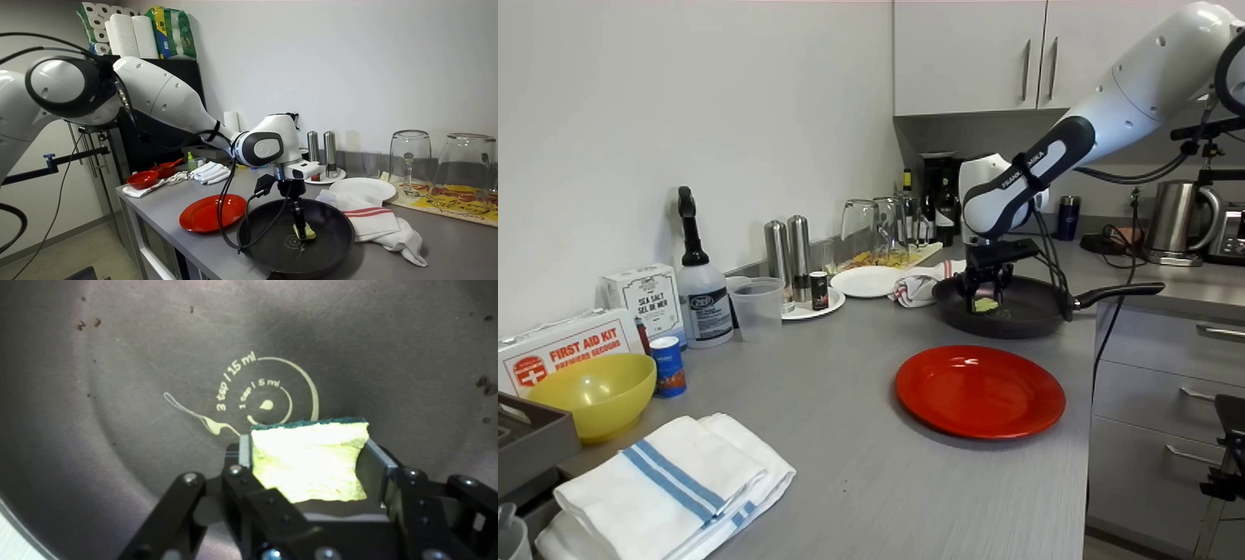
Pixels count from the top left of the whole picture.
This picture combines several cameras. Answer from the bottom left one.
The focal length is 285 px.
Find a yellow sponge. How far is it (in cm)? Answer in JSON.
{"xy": [311, 474], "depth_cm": 15.5}
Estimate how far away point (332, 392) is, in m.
0.163
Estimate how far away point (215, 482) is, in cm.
12.3
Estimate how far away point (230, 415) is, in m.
0.180
